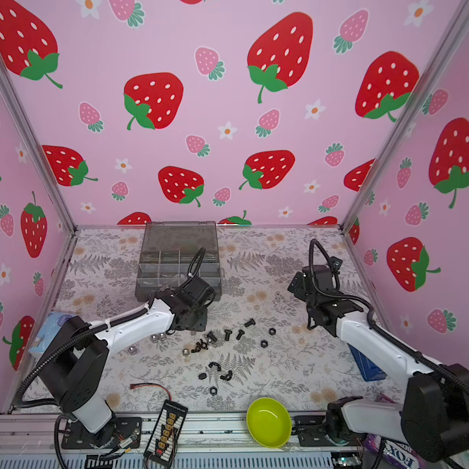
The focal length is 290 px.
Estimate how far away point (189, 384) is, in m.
0.835
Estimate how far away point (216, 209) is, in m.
1.202
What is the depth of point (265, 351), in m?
0.901
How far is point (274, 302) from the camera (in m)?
1.009
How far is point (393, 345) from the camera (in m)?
0.503
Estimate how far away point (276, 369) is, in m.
0.862
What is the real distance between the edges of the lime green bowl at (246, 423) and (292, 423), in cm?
11.7
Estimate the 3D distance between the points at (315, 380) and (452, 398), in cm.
41.6
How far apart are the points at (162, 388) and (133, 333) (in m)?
0.386
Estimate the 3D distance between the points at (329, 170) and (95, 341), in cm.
100.2
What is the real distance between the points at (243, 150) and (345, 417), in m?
0.835
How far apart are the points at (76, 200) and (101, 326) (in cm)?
80.7
